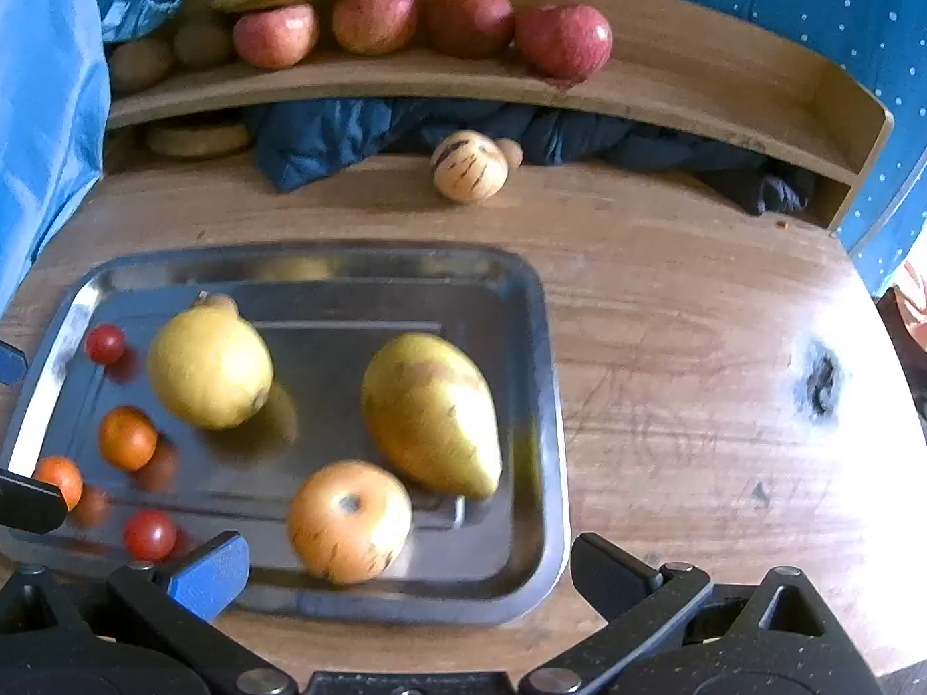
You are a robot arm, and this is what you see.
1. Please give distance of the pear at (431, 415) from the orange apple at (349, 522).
around 50 mm
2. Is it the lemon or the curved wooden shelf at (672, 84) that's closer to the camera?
the lemon
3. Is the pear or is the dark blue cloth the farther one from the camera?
the dark blue cloth
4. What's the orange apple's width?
around 46 mm
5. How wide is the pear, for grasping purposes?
around 53 mm
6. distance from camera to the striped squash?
around 279 mm
